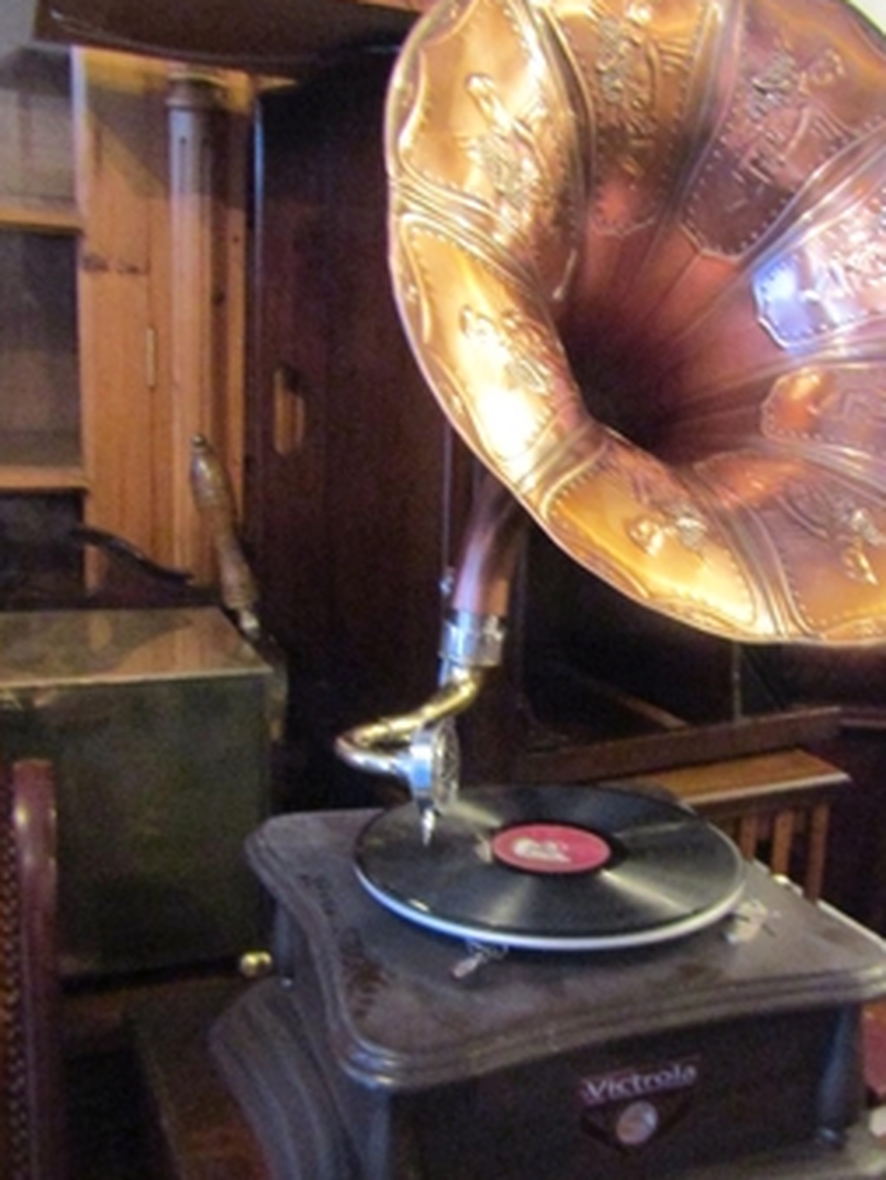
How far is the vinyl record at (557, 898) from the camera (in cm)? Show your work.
Edges: (355, 869), (745, 869)
Physical span ≈ 25.6 cm
Apparent span = 745 - 355 = 390 px
Focal length ≈ 1250 px
Distance = focal length × physical span / apparent span = 1250 × 25.6 / 390 = 82.1 cm
